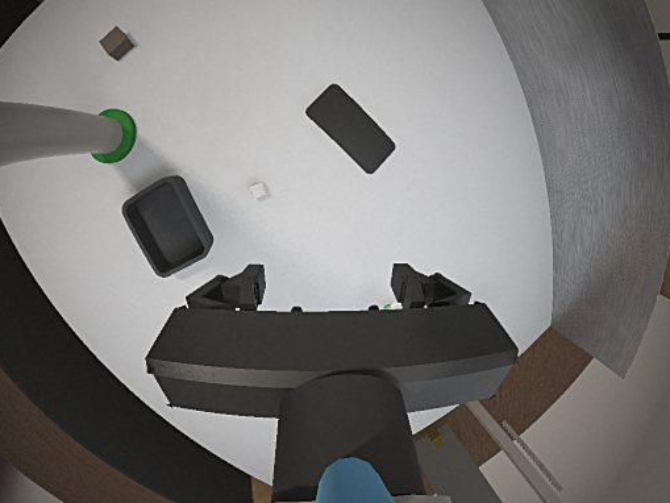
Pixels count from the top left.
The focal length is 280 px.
Query: quick q: the block at 257,190 under 27cm from the cam? Return a boolean.
Result: false
Query: how far apart the block at 257,190 and the bin at 167,225
Result: 16.1cm
Query: What's the camera's distance to the phone at 350,128?
Result: 42.4cm
Query: Determine whether the bin at 167,225 is positioned at a distance of less than 20cm from the camera. Return a boolean.
Result: false
